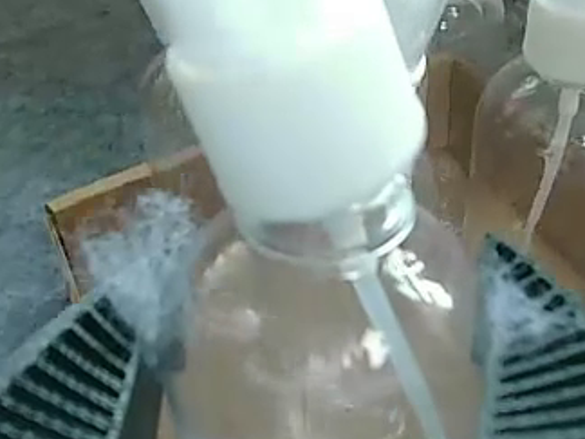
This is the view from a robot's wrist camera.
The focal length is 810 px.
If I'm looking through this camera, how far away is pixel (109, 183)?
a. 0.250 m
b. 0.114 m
a.
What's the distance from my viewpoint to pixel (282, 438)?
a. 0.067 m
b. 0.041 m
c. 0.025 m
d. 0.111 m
d.
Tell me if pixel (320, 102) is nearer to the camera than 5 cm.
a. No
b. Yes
a.
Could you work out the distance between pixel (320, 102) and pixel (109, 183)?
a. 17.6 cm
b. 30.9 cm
a.
